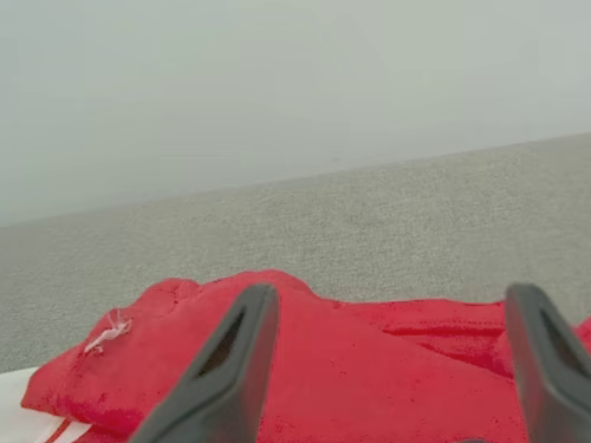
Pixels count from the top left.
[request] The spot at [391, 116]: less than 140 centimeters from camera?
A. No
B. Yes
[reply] B. Yes
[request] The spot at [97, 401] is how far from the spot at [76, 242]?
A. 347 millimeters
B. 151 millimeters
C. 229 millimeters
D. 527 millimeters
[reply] C. 229 millimeters
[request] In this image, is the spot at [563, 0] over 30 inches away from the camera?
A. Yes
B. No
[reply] B. No
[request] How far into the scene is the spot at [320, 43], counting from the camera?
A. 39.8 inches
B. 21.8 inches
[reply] B. 21.8 inches
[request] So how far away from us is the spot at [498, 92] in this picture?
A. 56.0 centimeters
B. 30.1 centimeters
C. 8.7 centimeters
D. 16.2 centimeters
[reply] A. 56.0 centimeters
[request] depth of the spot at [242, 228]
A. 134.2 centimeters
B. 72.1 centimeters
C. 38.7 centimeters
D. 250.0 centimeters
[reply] C. 38.7 centimeters
